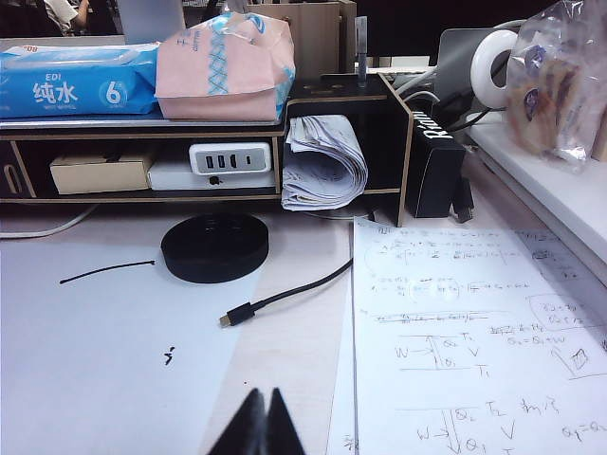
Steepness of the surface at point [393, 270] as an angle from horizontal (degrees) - 0 degrees
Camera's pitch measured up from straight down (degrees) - 59 degrees
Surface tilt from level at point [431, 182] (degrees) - 88 degrees
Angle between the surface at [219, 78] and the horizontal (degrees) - 43 degrees
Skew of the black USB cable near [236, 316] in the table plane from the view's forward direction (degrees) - 58 degrees
